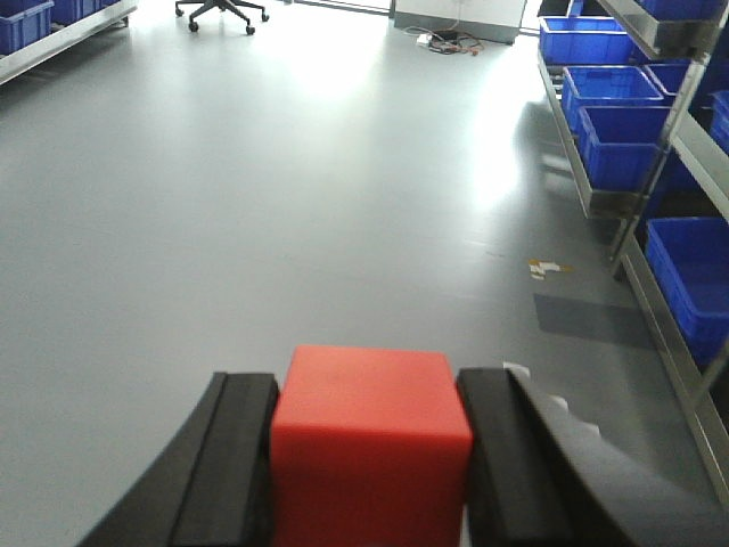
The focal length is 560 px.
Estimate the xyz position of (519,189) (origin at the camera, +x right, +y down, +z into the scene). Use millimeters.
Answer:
(653, -268, 2358)

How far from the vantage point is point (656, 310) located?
5.134ft

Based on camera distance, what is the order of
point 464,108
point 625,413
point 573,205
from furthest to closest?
point 464,108, point 573,205, point 625,413

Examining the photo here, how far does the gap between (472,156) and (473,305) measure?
3.482 ft

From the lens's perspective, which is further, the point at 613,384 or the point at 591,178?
the point at 591,178

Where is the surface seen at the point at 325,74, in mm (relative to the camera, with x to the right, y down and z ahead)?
(-221, -1036, 3262)

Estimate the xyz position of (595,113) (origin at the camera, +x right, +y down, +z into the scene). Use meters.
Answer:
(0.878, -0.533, 2.150)

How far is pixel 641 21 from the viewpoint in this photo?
1770mm

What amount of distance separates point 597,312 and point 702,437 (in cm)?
54.8

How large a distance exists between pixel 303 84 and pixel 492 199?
1.381 meters

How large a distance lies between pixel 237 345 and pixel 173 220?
648 millimetres

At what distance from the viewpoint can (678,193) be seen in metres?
1.870

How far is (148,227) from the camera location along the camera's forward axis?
188.3 centimetres

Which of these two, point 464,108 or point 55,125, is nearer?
point 55,125

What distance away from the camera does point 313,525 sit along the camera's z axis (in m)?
0.097

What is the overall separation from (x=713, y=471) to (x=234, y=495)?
140.7 centimetres

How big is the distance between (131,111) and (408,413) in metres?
2.806

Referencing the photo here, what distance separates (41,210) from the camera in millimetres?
1902

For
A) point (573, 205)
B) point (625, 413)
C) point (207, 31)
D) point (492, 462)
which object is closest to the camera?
point (492, 462)

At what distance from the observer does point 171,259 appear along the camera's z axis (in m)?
1.756

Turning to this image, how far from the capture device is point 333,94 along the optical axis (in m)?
3.028

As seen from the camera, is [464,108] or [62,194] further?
[464,108]

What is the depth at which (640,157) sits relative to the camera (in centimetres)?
187.0
